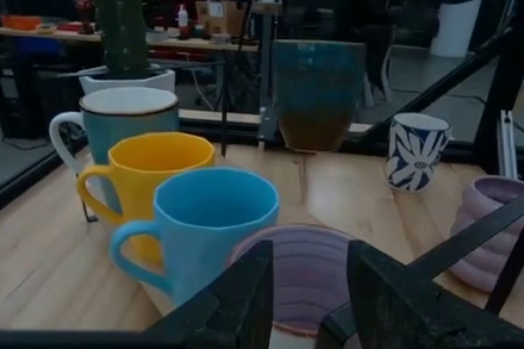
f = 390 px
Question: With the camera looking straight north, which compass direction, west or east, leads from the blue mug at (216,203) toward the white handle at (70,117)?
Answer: West

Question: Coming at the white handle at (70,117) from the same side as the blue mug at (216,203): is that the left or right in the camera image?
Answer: Right

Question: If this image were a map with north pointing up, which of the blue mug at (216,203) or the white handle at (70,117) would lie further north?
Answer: The white handle

